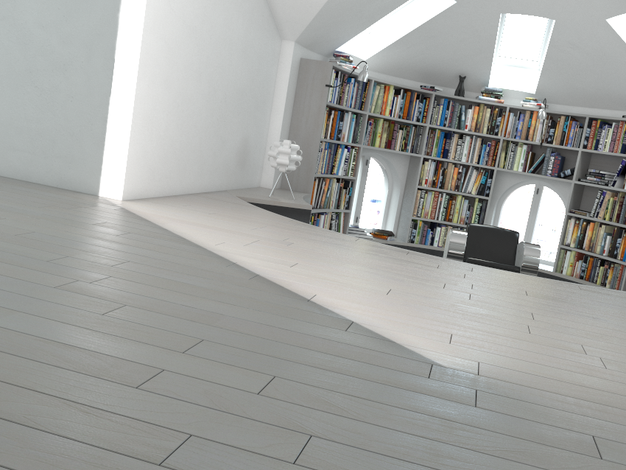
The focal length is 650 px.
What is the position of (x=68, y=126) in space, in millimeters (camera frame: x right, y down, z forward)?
(-1567, -696, 4220)

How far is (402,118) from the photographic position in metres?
7.87

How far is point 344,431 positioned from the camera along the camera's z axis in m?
1.40

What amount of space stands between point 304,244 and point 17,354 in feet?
7.30

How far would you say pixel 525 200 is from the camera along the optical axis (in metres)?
30.8

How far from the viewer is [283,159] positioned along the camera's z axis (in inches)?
228

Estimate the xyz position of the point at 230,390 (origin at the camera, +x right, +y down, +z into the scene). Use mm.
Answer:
(-189, 359, 1514)

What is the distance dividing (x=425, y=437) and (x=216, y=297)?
1051 mm

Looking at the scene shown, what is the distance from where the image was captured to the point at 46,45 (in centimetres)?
420

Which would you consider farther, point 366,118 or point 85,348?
point 366,118

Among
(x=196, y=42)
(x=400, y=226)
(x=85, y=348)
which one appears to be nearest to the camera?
(x=85, y=348)

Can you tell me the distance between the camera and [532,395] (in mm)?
1808

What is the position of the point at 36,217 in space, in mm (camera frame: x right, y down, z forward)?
(-1328, -83, 3173)

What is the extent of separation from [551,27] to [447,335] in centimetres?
600

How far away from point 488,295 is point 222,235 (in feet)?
4.66

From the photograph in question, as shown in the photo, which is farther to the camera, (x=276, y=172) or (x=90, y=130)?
(x=276, y=172)

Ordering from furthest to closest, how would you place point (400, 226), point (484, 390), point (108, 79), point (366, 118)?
point (400, 226), point (366, 118), point (108, 79), point (484, 390)

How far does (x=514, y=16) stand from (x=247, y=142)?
16.5 meters

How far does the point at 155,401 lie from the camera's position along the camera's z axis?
1396 mm

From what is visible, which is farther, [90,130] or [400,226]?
[400,226]

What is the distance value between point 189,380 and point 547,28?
7.08m

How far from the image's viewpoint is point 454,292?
3019 mm

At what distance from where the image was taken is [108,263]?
2.52m
